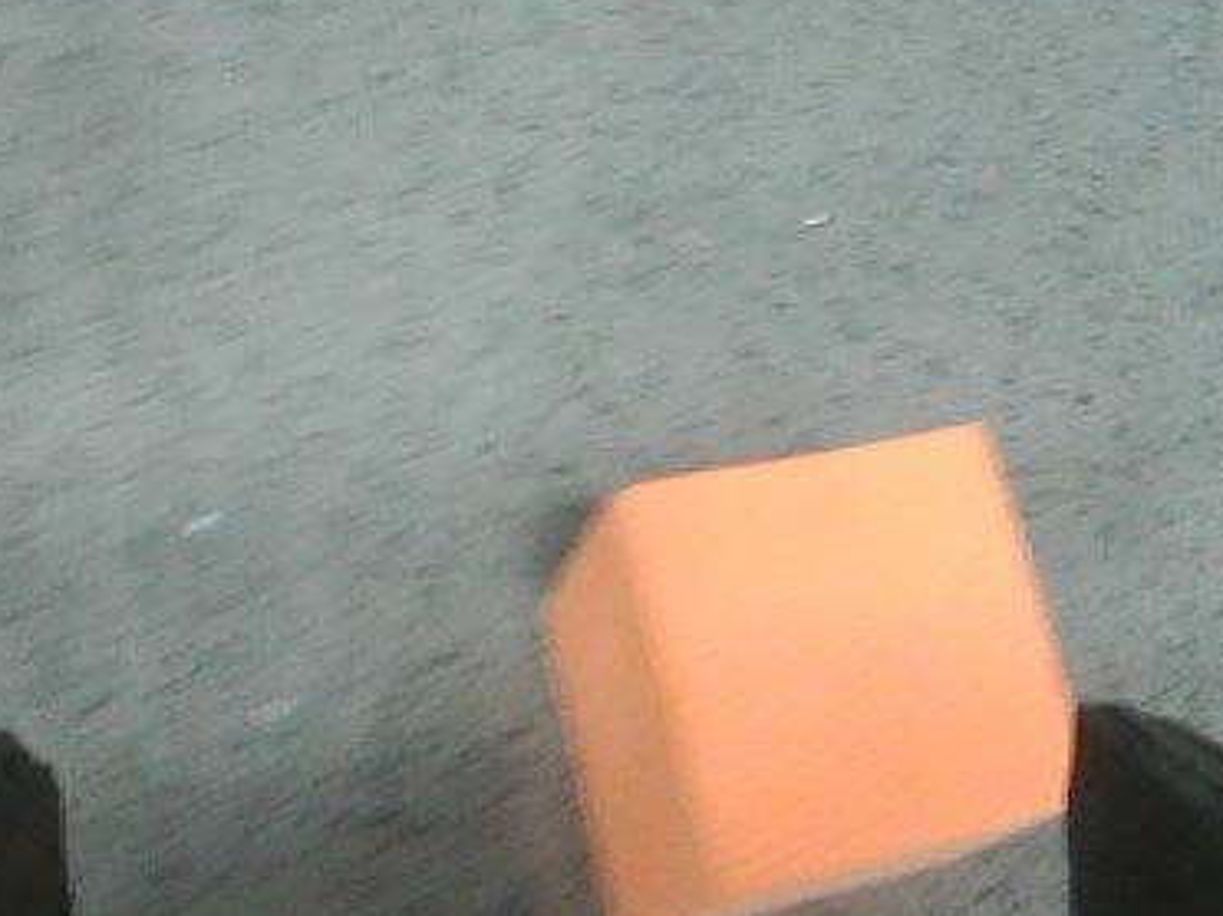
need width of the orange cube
Around 3.3 inches.
